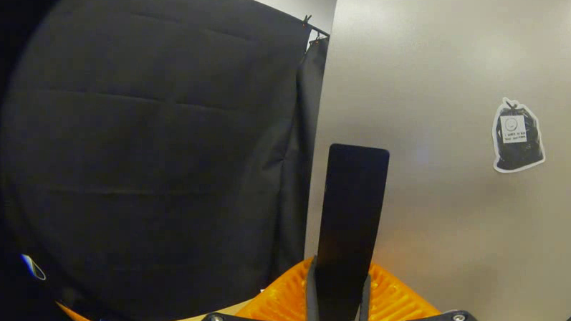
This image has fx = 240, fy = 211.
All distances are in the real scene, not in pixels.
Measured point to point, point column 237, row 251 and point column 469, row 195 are 921 millimeters apart.
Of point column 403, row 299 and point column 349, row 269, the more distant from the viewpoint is point column 349, row 269.
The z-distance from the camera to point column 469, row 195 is 104 millimeters.
